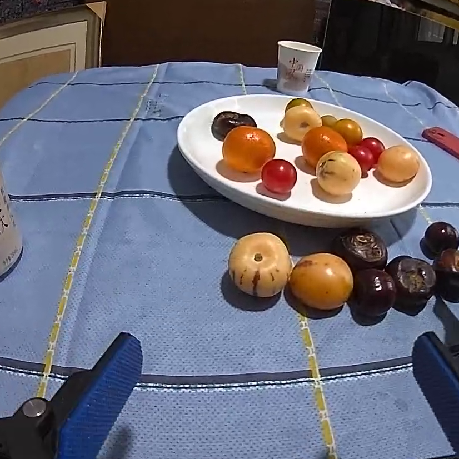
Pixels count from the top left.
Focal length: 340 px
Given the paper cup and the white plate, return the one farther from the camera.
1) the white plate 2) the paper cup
2) the paper cup
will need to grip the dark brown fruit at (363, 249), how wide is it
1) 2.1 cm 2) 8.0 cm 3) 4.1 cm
3) 4.1 cm
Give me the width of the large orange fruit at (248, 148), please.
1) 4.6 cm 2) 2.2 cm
1) 4.6 cm
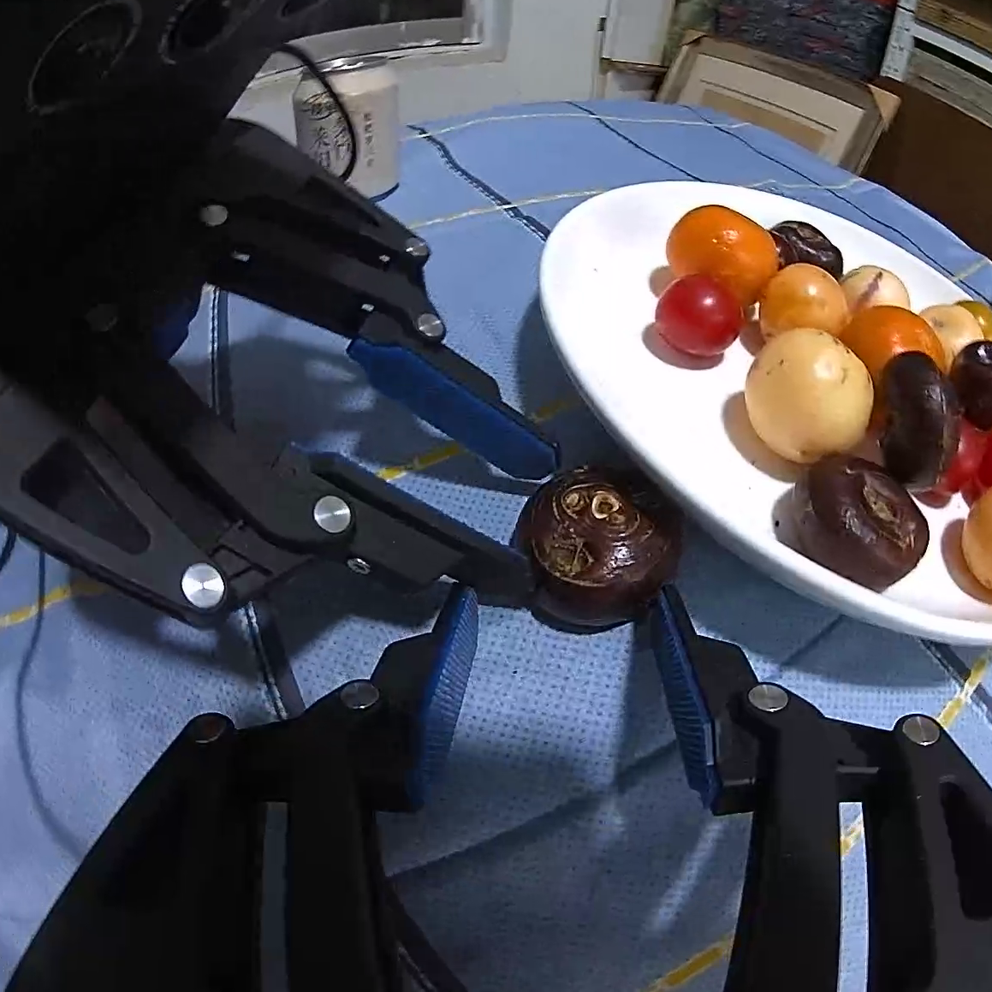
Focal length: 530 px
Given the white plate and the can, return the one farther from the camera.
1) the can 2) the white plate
1) the can
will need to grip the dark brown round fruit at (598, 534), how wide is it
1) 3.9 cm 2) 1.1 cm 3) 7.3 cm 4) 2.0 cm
1) 3.9 cm
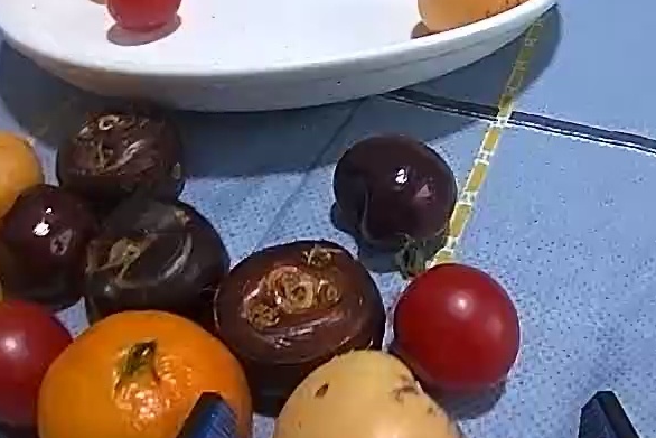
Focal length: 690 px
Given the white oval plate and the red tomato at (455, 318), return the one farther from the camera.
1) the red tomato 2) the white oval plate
2) the white oval plate
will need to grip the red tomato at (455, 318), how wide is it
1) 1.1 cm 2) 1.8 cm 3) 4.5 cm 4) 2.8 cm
4) 2.8 cm
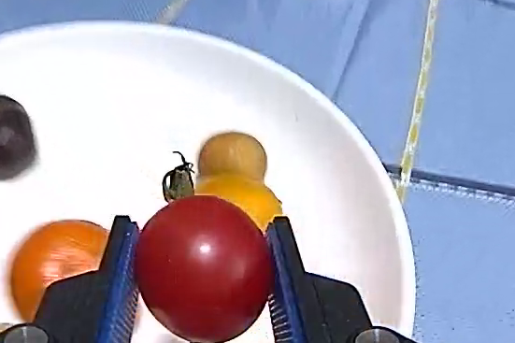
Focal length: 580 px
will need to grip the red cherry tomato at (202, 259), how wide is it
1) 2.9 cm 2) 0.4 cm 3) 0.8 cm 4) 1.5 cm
1) 2.9 cm
